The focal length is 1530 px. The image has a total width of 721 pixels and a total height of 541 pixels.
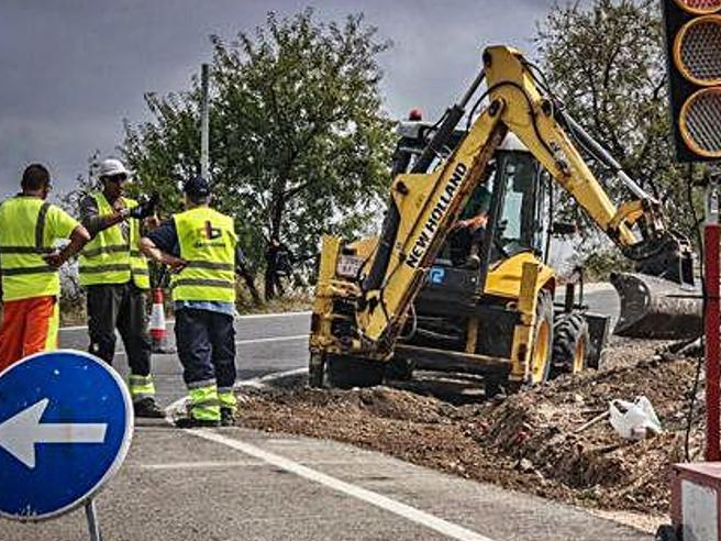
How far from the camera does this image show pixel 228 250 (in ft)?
40.6

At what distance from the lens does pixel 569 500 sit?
9559 millimetres

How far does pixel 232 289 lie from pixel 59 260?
2.13m

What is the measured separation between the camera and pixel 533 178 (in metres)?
16.1

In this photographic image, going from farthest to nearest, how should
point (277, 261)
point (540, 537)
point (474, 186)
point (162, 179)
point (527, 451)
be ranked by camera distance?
point (162, 179)
point (277, 261)
point (474, 186)
point (527, 451)
point (540, 537)

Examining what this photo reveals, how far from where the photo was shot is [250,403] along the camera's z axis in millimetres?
14324

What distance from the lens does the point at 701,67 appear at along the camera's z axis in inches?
316

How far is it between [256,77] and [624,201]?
22.3m

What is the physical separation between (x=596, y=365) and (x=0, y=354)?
9690 millimetres

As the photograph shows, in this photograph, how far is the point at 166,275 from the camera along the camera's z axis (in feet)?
96.8

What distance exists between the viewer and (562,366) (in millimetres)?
16802

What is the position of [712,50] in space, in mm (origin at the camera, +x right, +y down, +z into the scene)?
(1854, -1160, 8005)

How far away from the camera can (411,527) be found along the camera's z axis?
26.1 feet

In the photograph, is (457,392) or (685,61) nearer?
(685,61)

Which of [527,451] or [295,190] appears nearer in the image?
[527,451]

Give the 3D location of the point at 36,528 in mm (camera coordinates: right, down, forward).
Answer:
(-1667, 1328, 7934)

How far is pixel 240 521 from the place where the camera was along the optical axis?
8.02 m

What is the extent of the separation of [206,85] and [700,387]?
20.9m

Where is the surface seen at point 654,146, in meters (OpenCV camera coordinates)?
(7.51, -3.16, 38.90)

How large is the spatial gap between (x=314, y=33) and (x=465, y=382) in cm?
2126

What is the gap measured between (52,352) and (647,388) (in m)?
8.75

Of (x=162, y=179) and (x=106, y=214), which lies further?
(x=162, y=179)

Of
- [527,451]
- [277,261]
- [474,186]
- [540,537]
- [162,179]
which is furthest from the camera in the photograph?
[162,179]
